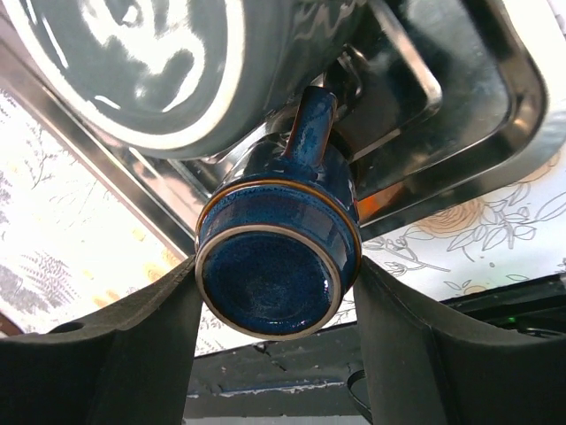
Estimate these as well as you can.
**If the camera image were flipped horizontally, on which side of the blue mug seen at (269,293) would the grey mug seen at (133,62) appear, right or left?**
right

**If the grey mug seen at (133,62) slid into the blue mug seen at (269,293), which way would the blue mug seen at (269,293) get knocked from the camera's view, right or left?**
right

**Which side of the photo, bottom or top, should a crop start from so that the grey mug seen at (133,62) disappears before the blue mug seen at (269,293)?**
top

